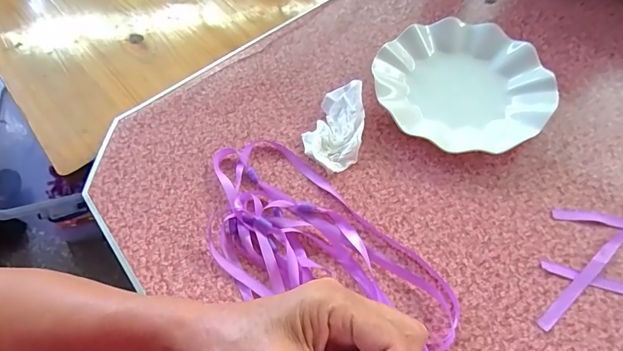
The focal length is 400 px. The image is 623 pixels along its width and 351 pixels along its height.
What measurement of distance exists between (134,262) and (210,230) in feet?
0.242

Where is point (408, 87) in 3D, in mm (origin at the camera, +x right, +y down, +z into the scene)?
(109, -99, 448)

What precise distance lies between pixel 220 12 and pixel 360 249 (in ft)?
1.809

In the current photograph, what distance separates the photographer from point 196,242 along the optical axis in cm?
37.5

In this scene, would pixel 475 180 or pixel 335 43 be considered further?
pixel 335 43

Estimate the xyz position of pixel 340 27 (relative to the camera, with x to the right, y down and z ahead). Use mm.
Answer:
(37, -188, 503)

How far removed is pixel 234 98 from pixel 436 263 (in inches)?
11.08

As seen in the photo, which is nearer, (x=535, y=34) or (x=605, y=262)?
(x=605, y=262)

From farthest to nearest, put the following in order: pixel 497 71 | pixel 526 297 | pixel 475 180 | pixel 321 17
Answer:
pixel 321 17, pixel 497 71, pixel 475 180, pixel 526 297

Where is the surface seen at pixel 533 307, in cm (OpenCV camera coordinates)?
(18.7, 11.1, 33.4)

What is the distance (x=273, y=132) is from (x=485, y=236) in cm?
23.6

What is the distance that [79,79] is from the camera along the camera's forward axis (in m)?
0.540

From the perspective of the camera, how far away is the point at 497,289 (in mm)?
342

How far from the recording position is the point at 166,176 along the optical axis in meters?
0.412

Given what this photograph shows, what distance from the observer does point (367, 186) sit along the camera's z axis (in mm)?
396

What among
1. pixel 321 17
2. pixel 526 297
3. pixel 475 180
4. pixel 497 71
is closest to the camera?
pixel 526 297

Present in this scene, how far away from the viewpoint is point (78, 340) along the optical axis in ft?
0.873

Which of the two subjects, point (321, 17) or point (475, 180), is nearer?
point (475, 180)

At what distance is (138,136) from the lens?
1.442ft

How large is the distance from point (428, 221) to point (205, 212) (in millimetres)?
215

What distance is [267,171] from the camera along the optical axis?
1.339ft

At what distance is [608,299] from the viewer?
1.097ft

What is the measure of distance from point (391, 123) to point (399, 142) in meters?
0.025
